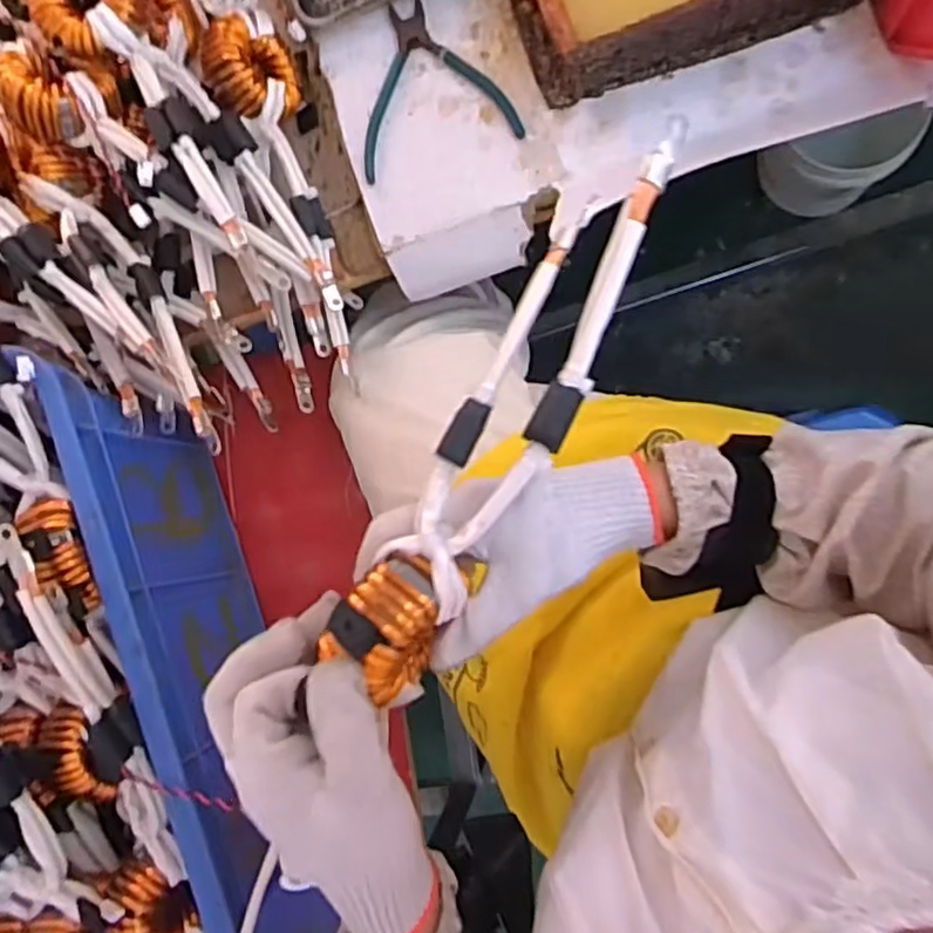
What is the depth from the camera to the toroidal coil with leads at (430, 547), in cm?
34.5
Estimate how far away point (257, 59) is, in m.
0.541
